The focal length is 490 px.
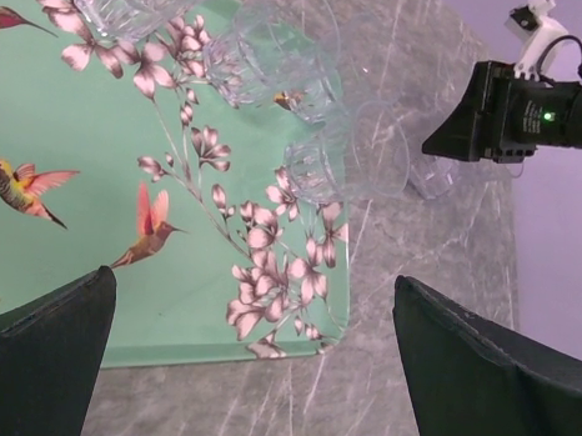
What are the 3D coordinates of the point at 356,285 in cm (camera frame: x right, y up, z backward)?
(6.9, -7.2, -52.0)

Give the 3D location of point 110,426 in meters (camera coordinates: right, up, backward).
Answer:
(-0.120, -0.139, -0.316)

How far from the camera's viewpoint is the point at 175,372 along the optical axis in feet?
1.167

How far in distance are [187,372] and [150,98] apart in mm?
210

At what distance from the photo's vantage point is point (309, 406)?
445mm

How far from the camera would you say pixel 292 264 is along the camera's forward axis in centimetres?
45.1

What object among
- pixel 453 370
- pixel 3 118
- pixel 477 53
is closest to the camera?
pixel 453 370

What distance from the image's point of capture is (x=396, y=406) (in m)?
0.538

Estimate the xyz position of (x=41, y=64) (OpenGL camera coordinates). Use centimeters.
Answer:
(-16.4, 10.1, -31.5)

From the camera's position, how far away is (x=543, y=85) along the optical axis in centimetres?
48.7

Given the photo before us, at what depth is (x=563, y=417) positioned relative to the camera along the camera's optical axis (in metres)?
0.062

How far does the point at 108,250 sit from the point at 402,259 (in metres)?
0.368

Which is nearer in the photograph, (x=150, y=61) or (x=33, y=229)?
(x=33, y=229)

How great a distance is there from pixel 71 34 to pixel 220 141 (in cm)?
13.7

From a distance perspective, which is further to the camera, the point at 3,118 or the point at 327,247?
the point at 327,247

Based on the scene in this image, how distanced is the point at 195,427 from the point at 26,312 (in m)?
0.291

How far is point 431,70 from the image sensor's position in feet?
2.342

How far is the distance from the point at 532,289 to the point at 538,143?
427mm

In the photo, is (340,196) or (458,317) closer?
(458,317)

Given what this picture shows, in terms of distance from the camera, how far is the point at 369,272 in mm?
539

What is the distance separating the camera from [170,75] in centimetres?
38.5

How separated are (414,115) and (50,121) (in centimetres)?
47.7

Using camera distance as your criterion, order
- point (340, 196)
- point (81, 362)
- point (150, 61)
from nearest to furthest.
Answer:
point (81, 362) < point (150, 61) < point (340, 196)
